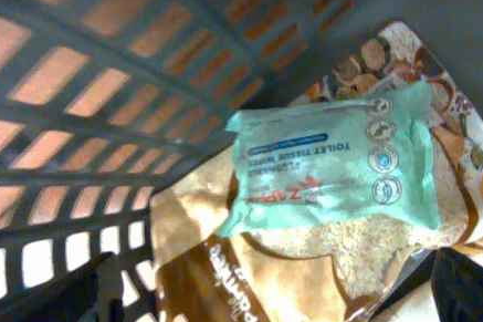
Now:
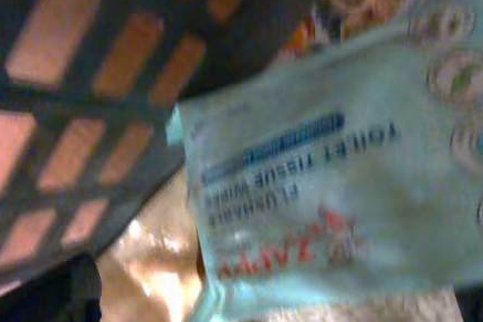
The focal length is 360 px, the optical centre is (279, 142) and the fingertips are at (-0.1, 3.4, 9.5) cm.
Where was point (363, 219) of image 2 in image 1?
[326, 183]
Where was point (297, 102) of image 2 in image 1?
[306, 124]
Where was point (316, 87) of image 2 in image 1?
[317, 119]
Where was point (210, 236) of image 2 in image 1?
[247, 181]
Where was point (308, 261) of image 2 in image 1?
[296, 199]
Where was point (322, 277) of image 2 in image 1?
[301, 207]
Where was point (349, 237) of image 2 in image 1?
[318, 190]
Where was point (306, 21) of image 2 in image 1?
[320, 83]
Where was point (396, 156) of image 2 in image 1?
[346, 157]
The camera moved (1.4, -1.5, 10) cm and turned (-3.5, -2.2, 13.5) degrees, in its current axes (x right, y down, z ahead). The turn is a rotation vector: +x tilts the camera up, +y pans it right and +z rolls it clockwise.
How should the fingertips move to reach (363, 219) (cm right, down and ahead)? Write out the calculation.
Match in image 1: (326, 183)
Lens distortion: small
With the camera's turn undone = (326, 183) rotated by (3.5, 2.2, -13.5) degrees = (346, 148)
Shift in y = 148 - 219 = -71 px
Pixels from centre = 148 - 142 = 6 px
Depth = (focal length * move down - pixels from centre * move ahead) / shift = (360 * (-1.5) - 6 * 10) / (-71) = (-540 - 60) / (-71) = -600 / (-71) = 8.5 cm
Right of the camera = (x - centre x) * depth / focal length = (363 - 279) * 8.5 / 360 = 2.0 cm
Down from the camera = (y - centre y) * depth / focal length = (219 - 142) * 8.5 / 360 = 1.8 cm
From the fingertips = (right, down, depth) - fingertips = (2.0, 1.8, 8.5) - (-0.1, 3.4, 9.5) = (2.1, -1.6, -1.0) cm
If I closed now, would that point be between the fingertips? no
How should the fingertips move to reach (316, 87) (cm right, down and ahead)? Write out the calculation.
Match in image 1: (317, 119)
Lens distortion: small
With the camera's turn undone = (317, 119) rotated by (3.5, 2.2, -13.5) degrees = (322, 87)
Shift in x = 322 - 316 = 6 px, too small to triangulate
Depth by eye: about 9.2 cm
Right of the camera = (x - centre x) * depth / focal length = (316 - 279) * 9.2 / 360 = 0.9 cm
Down from the camera = (y - centre y) * depth / focal length = (87 - 142) * 9.2 / 360 = -1.4 cm
From the fingertips = (right, down, depth) - fingertips = (0.9, -1.4, 9.2) - (-0.1, 3.4, 9.5) = (1.0, -4.8, -0.3) cm
If I closed now, would that point be between the fingertips? no
